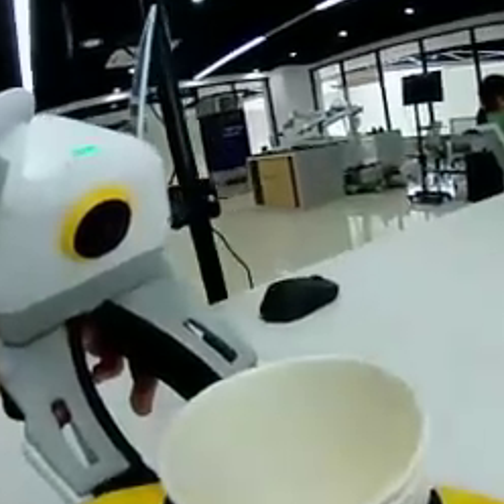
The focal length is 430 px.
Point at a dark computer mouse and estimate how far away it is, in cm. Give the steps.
Position in the image: (289, 299)
Edges: (263, 299), (334, 299)
Size in pixels = 334 - 263 = 71 px
Actual size ≈ 8.5 cm
Distance from the camera = focal length · actual size / size in pixels = 430 · 8.5 / 71 = 51.5 cm
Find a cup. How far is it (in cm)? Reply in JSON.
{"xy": [263, 437], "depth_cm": 11.0}
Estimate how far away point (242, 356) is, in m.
0.177
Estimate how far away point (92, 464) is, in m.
0.123
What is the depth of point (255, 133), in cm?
555.3
